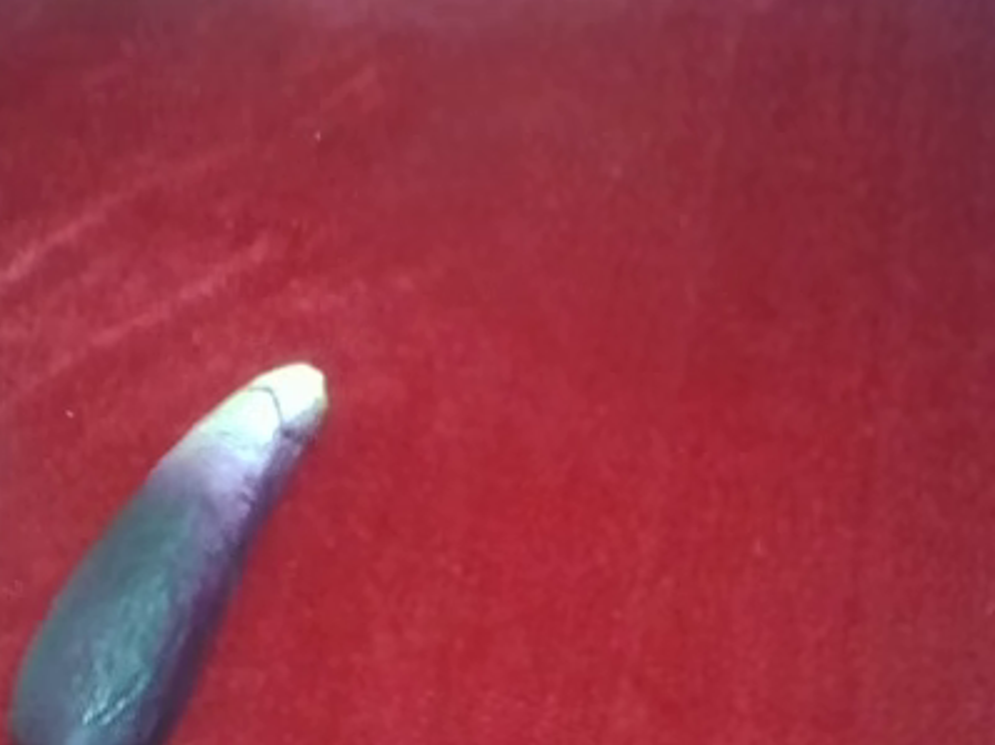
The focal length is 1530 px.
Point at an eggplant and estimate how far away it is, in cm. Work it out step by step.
Pixel: (163, 591)
Opposite edges: (98, 537), (223, 604)
Apparent size = √((223 − 98)² + (604 − 537)²) = 142 px
True size ≈ 4.0 cm
Depth = focal length × true size / apparent size = 1530 × 4.0 / 142 = 43.1 cm
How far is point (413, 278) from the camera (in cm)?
51.4
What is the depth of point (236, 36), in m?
0.602
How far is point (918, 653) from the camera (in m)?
0.408
